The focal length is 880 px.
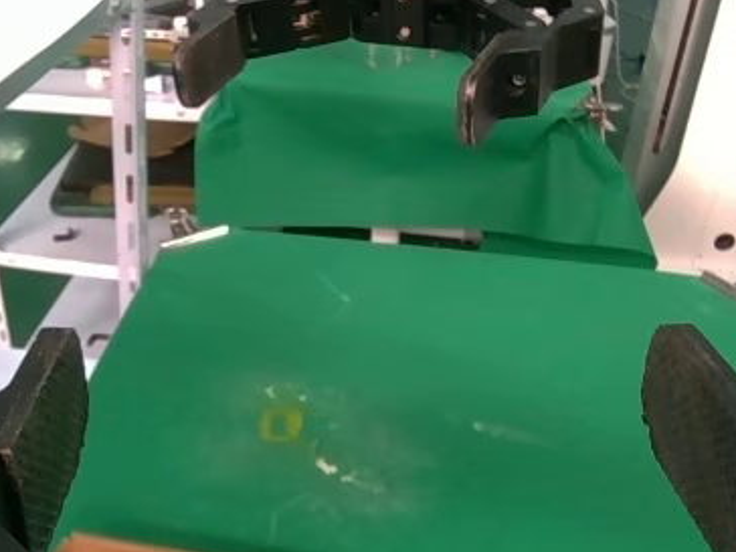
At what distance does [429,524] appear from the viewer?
1.992 feet

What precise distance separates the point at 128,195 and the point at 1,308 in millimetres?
1105

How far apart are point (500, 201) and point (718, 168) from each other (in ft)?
2.390

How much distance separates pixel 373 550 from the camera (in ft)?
1.914

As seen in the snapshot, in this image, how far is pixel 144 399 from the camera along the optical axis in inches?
27.11

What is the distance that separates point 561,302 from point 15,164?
2337mm

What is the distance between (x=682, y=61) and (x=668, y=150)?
0.194 m

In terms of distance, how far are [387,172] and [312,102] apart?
0.555 feet

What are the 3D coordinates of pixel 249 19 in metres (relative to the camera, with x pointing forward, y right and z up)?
(0.334, -0.045, 0.097)

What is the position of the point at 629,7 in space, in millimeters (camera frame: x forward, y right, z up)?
(4331, 1243, 1285)

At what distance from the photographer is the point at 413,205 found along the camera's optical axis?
4.825 ft

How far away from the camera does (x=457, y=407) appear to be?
2.349ft

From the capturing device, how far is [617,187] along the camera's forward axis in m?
1.375

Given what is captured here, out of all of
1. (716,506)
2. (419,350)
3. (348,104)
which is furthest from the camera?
(348,104)

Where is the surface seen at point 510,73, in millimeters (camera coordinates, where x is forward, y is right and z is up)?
(284, 44, 64)

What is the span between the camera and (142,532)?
1.889ft

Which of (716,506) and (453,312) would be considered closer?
(716,506)

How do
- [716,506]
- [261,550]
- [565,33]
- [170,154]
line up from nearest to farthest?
1. [716,506]
2. [565,33]
3. [261,550]
4. [170,154]

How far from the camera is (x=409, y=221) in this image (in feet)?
4.876

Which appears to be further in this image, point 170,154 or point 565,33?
point 170,154

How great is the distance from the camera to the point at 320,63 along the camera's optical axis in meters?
1.470

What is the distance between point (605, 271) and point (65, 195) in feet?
4.434
